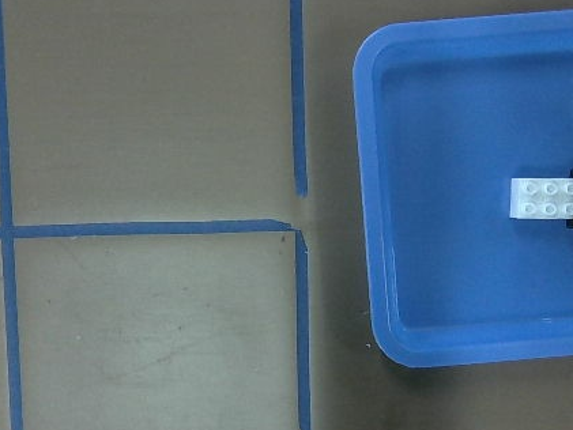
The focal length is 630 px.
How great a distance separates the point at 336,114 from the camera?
1.689ft

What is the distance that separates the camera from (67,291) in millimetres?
524

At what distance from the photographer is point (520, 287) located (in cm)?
51.5

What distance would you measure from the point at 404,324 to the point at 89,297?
0.859 ft

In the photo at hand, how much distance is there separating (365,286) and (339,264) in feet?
0.092

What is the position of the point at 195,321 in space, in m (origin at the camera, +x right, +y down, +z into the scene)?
(-0.075, 0.089, 0.523)

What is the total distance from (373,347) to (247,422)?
0.404ft

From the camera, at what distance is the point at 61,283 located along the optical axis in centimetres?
52.4

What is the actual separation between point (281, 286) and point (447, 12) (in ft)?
0.850

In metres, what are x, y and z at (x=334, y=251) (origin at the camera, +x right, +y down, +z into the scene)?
(0.039, 0.030, 0.518)

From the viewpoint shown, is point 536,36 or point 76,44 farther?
point 76,44

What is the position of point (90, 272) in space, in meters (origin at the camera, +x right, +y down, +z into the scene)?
(-0.161, 0.048, 0.523)

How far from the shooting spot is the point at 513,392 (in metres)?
0.518

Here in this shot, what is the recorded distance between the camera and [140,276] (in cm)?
52.3

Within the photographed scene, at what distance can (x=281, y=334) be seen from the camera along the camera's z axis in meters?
0.521

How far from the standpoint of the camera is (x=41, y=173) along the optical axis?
1.711 feet

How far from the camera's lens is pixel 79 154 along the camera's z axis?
1.708 ft

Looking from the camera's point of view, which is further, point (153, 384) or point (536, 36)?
point (153, 384)

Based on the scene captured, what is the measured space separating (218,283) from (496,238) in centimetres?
23.2

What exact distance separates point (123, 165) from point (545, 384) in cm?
39.3
